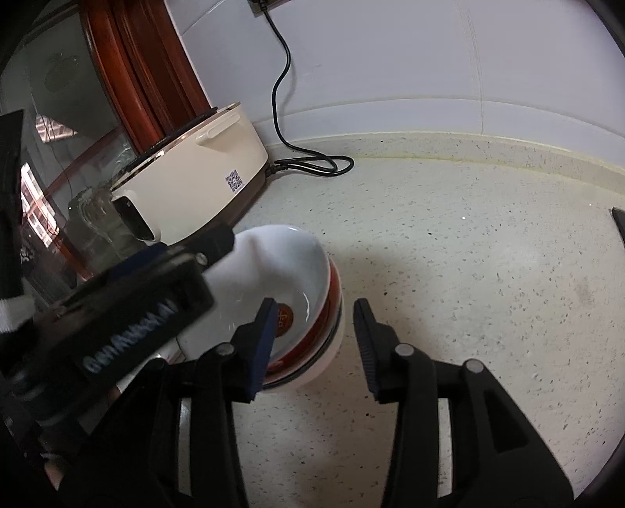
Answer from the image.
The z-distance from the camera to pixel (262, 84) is 38.0 centimetres.
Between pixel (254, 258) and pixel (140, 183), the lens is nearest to pixel (254, 258).
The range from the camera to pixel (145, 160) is 25.2 centimetres.
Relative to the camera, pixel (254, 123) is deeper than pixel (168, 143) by 21.1 centimetres.
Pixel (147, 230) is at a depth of 28.3 centimetres.
